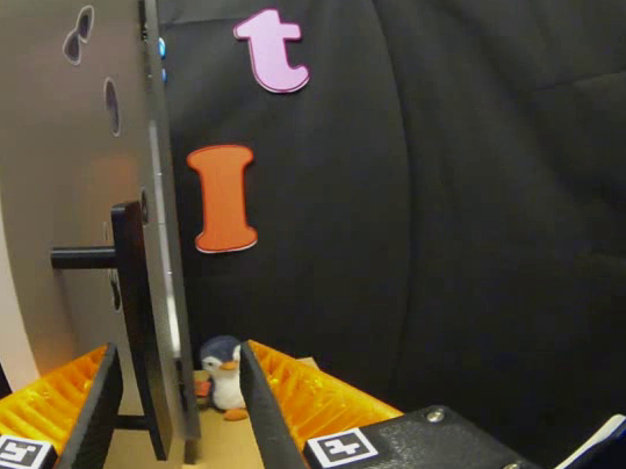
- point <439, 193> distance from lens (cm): 87.3
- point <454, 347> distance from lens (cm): 88.6
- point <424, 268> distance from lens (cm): 93.5
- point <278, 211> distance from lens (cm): 84.4
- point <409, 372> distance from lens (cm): 99.3
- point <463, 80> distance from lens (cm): 74.3
